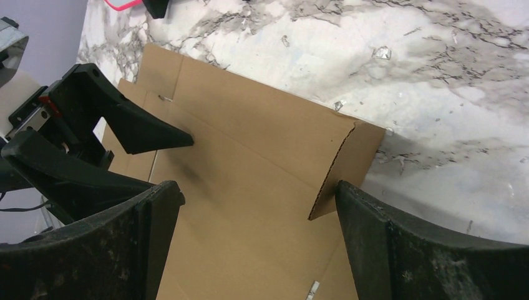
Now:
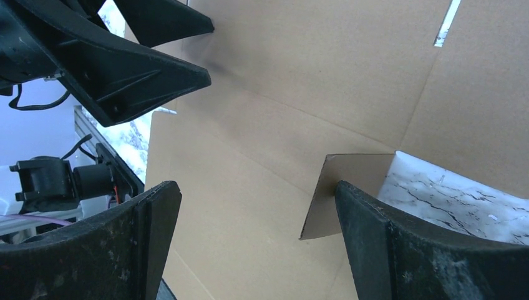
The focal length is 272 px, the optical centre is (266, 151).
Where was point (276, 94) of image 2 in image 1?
[210, 274]
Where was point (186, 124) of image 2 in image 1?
hidden
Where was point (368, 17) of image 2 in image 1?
[273, 252]
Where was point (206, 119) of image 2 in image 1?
hidden
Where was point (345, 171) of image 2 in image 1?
moved
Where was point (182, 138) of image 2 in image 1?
hidden
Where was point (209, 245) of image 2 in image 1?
out of view
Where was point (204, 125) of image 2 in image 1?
hidden
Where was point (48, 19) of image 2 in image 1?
moved
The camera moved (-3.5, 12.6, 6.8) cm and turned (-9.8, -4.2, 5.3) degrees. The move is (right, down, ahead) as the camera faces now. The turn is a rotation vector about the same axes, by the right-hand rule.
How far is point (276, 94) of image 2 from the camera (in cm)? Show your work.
Same point in image 1: (210, 274)
Lens distortion: small
With the camera's turn undone = (210, 274) rotated by (9.8, 4.2, -5.3) degrees = (242, 224)
Disparity in y = 224 - 94 = 130 px
Pixels from centre = 224 - 151 = 73 px
Depth = (focal length * move down - pixels from centre * move ahead) / disparity = (272 * 12.6 - 73 * 6.8) / 130 = (3427.2 - 496.4) / 130 = 2930.8 / 130 = 22.5 cm
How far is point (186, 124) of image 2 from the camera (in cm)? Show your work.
Same point in image 1: hidden, so can't triangulate
Depth by eye ~ 32.5 cm
